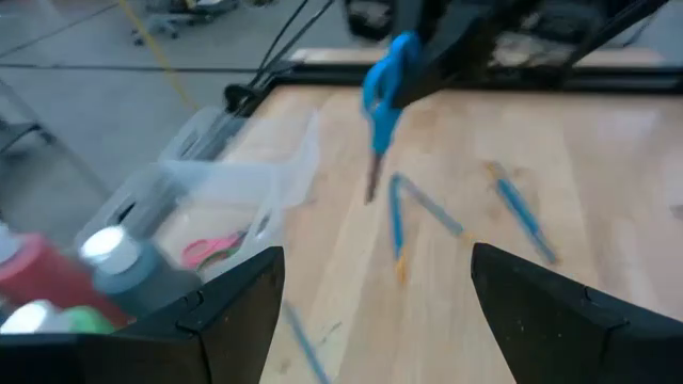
* **the blue scissors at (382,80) sideways distance from gripper:** Right: 1.3cm.
* **fingertip approach distance the blue scissors:** 12.5cm.
